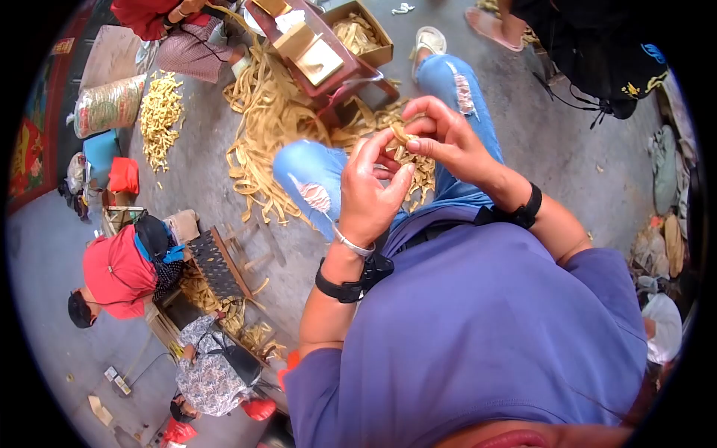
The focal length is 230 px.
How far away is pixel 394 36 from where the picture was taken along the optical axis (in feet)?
2.205

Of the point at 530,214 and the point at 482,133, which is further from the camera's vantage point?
the point at 482,133

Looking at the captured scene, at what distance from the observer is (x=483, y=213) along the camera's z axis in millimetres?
299

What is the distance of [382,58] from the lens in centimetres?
53.2

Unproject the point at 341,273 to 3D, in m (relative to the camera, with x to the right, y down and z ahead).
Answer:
(-0.017, 0.064, 0.272)

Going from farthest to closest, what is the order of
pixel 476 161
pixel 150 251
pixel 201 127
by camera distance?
pixel 201 127
pixel 150 251
pixel 476 161

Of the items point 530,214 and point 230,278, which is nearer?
point 530,214

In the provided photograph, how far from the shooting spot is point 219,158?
39.83 inches

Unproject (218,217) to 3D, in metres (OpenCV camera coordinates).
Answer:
(-0.775, -0.016, 1.135)

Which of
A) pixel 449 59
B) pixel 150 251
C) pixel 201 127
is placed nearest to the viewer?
pixel 449 59

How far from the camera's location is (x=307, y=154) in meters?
0.403

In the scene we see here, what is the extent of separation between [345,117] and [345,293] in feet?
2.202

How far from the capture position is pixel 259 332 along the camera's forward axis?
137.7 centimetres

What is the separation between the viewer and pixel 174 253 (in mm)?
903

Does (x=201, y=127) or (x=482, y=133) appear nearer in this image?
(x=482, y=133)

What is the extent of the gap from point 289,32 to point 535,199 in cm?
48.5

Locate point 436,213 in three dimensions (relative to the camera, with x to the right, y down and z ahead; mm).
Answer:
(141, -12, 384)

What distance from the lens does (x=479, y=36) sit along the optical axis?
577 millimetres

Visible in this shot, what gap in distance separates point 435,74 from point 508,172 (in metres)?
0.221

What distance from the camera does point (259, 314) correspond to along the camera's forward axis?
1349 millimetres

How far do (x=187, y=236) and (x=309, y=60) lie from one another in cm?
110.5

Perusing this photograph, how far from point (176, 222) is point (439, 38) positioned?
1484mm

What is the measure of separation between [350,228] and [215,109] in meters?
1.173
